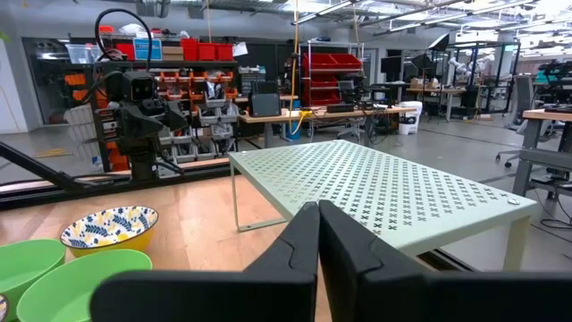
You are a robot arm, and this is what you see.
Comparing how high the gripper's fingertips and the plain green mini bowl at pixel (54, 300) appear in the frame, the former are higher.
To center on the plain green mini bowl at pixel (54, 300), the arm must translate left.
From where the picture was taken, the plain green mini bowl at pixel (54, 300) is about 12.4 in away.
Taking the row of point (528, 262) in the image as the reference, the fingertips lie above it.
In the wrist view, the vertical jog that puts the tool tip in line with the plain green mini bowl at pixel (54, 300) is 7.7 in down.
